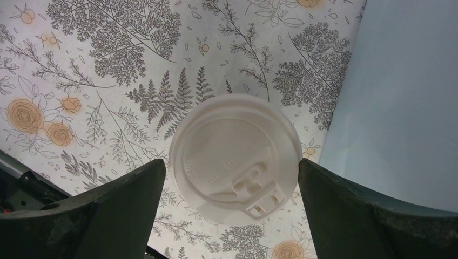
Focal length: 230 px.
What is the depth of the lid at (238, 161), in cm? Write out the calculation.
Real size ≈ 8.3 cm
Edges: (189, 112), (282, 205)
Apparent size = √((282 - 189)² + (205 - 112)²) = 132 px
Depth = focal length · real size / apparent size = 230 · 8.3 / 132 = 14.5 cm
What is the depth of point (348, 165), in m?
0.204
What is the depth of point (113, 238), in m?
0.086
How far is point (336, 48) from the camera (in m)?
0.240
